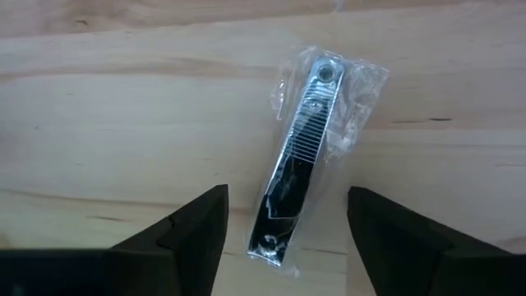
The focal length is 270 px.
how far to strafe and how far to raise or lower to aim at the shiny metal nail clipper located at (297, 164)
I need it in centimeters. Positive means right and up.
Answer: +0.2, +1.5
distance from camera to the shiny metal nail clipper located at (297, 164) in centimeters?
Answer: 9.9
